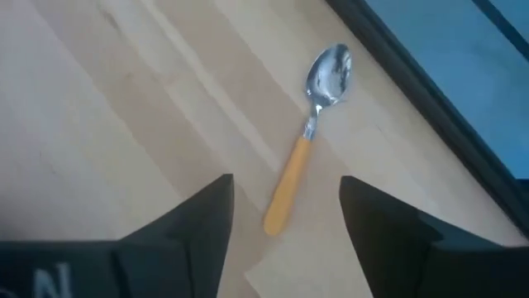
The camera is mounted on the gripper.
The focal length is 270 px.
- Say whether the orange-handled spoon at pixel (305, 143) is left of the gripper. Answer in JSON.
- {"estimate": false}
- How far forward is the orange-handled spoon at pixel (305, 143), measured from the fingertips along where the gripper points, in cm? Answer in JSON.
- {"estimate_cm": 15.0}
